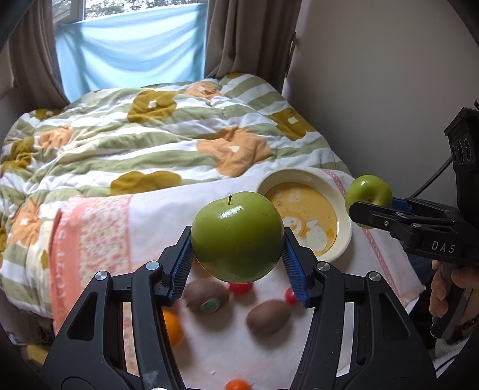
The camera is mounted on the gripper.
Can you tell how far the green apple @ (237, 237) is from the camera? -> 3.2 inches
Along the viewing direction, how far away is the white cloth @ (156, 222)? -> 11.1 inches
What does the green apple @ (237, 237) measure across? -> 2.0 inches
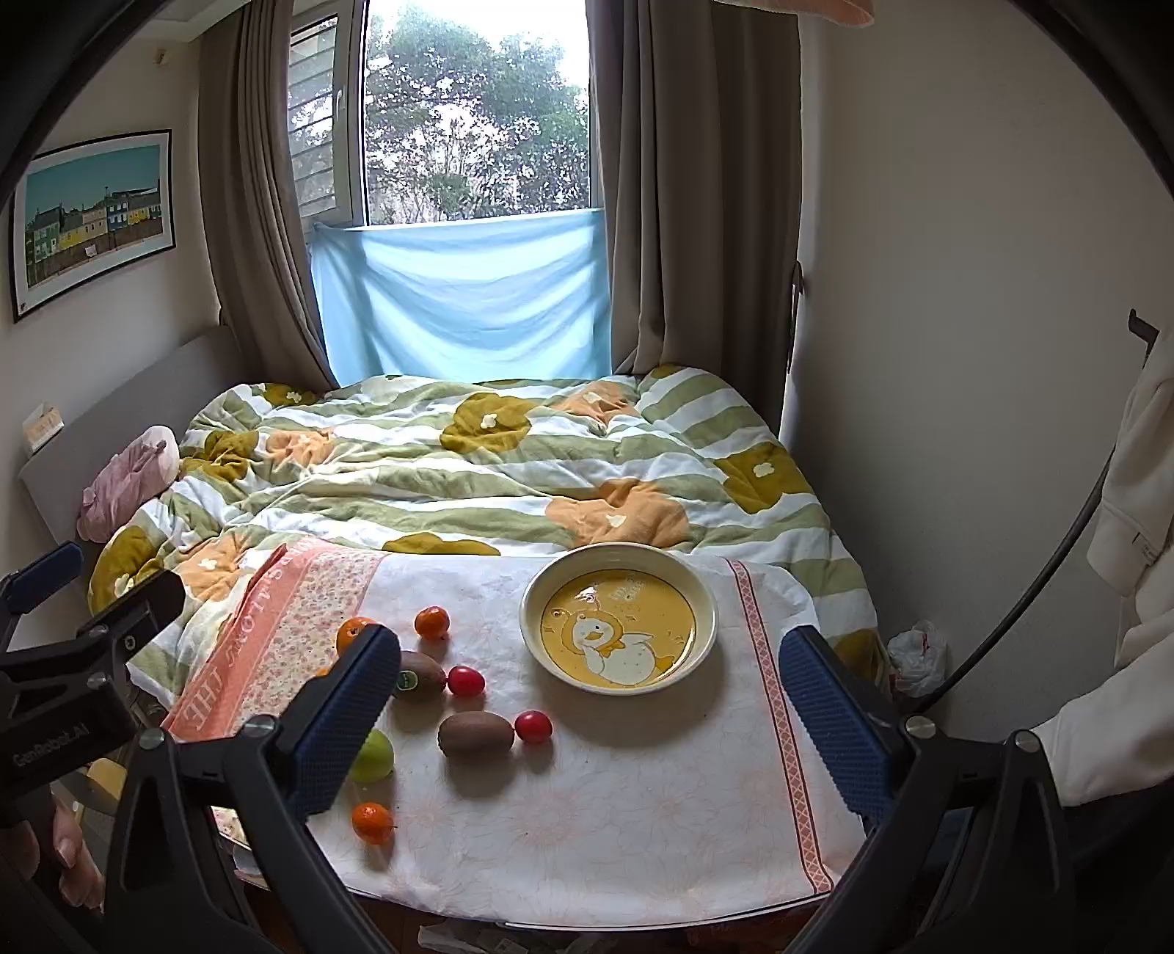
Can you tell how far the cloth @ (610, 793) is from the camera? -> 12.4 inches
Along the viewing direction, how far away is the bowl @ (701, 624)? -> 17.3 inches
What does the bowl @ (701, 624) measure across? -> 7.7 inches
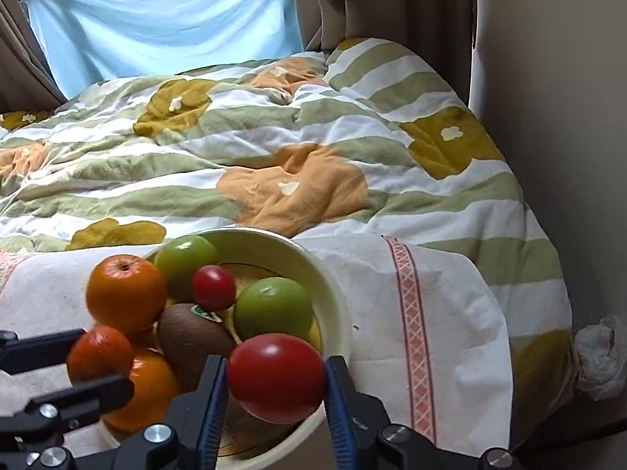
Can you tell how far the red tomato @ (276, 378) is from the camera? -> 4.0 inches
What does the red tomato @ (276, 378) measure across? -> 1.2 inches
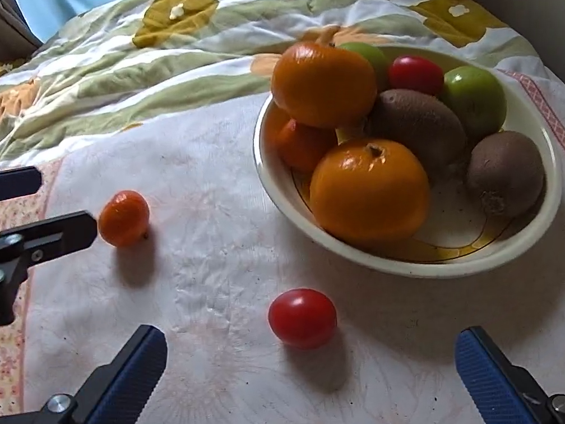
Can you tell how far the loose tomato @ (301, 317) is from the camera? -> 6.1 inches
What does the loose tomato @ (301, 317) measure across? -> 1.3 inches
